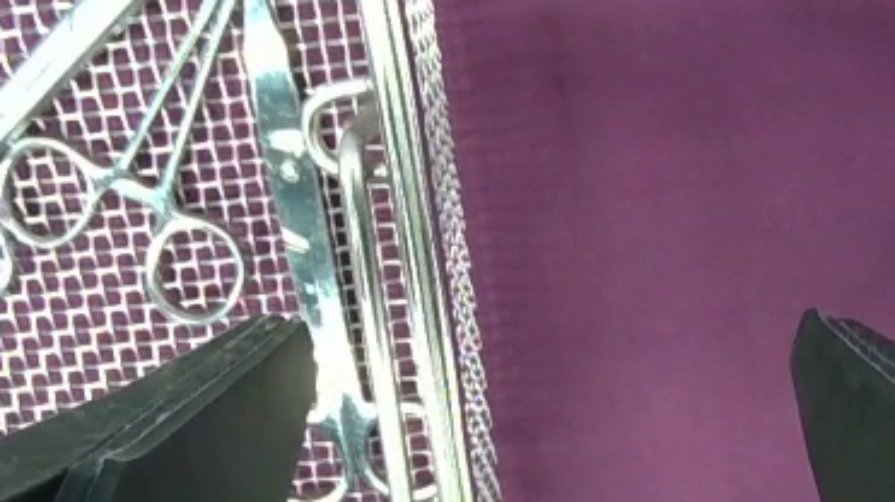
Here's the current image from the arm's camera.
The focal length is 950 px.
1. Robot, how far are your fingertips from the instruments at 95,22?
12.5 cm
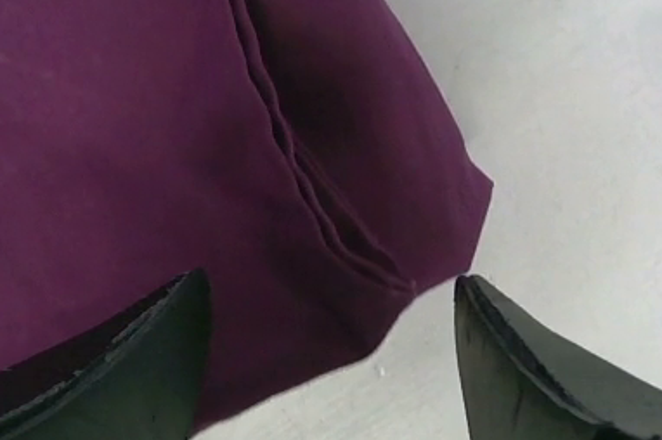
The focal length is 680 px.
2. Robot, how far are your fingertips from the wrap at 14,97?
9.9 cm
